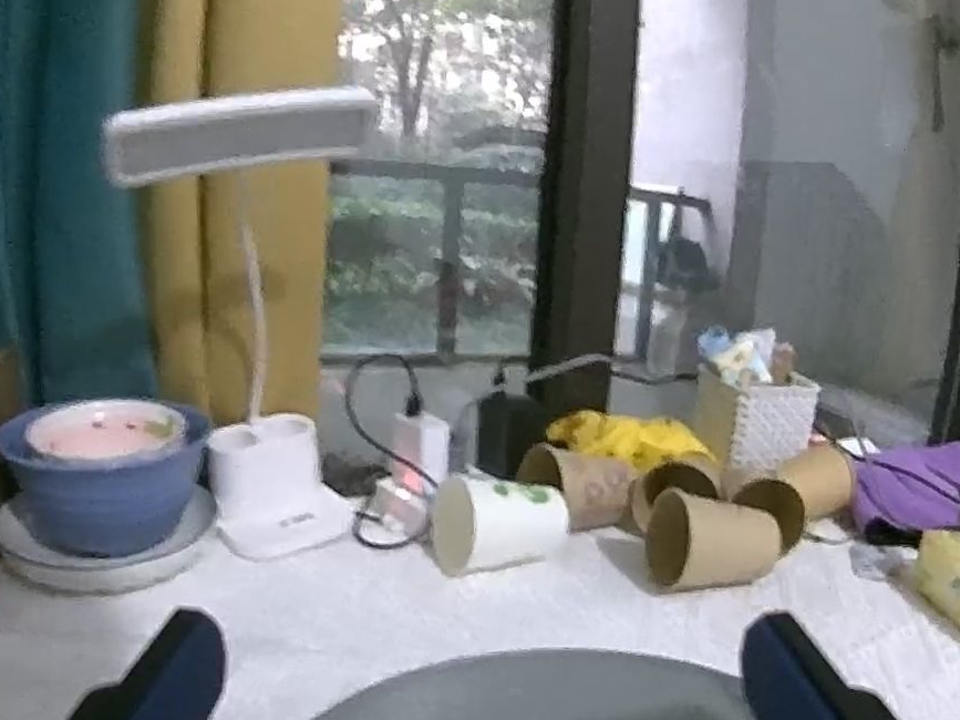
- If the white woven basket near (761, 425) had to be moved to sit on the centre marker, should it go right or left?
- left
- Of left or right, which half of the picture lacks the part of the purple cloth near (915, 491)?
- left
